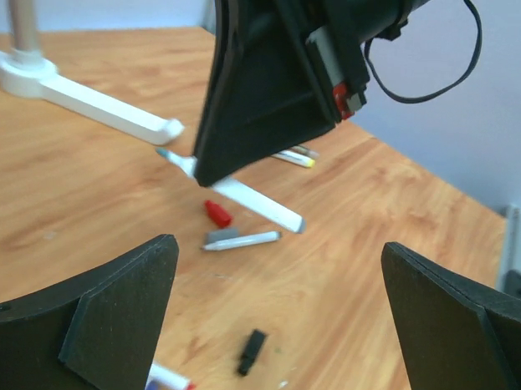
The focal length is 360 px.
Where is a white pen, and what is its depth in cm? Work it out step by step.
Pixel: (267, 237)
Endpoints: (202, 248), (280, 235)
Apparent size = sqrt((280 - 202)**2 + (248 - 235)**2) = 79 px
Real size ~ 8.0 cm
Depth = focal length * real size / apparent size = 360 * 8.0 / 79 = 36.5 cm
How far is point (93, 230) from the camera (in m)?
0.306
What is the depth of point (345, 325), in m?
0.322
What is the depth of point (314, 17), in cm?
16.0
